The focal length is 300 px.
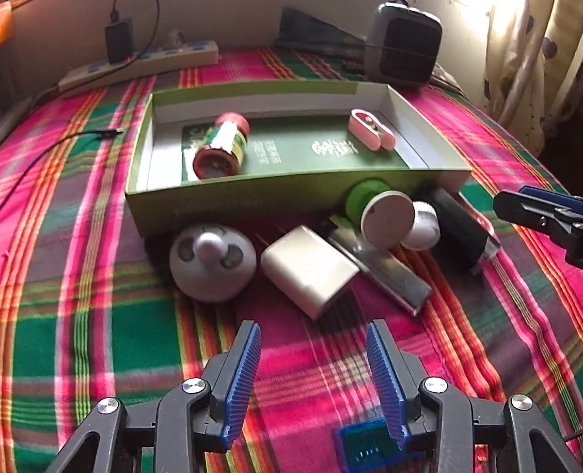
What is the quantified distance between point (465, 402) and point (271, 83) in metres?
0.28

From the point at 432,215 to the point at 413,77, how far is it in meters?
0.34

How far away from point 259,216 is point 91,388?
0.450 feet

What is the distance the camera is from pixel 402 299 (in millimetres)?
151

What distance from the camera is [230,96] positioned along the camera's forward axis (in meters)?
0.26

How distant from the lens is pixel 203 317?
0.14 m

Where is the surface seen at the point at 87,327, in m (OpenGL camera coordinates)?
(-0.110, -0.046, -0.128)

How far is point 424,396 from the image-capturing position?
68 mm

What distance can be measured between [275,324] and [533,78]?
2.360ft

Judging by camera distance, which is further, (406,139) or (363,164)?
(406,139)

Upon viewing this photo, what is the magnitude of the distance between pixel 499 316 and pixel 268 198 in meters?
0.17

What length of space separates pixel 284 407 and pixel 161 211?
11.9 centimetres

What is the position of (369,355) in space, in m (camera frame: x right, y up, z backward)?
(0.030, -0.046, -0.106)

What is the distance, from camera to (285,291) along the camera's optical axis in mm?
148

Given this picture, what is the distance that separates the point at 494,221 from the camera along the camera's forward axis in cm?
21.6

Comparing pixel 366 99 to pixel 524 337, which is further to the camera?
pixel 366 99

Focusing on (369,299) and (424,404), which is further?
(369,299)

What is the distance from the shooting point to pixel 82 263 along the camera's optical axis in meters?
0.15

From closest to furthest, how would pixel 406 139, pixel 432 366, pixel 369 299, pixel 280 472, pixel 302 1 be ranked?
pixel 280 472 < pixel 432 366 < pixel 369 299 < pixel 406 139 < pixel 302 1

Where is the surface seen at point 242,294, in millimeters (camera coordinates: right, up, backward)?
(-26, -30, -153)

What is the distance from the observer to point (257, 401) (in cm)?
11.8

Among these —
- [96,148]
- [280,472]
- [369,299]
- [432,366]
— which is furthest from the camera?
[96,148]

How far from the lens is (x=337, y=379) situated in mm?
127
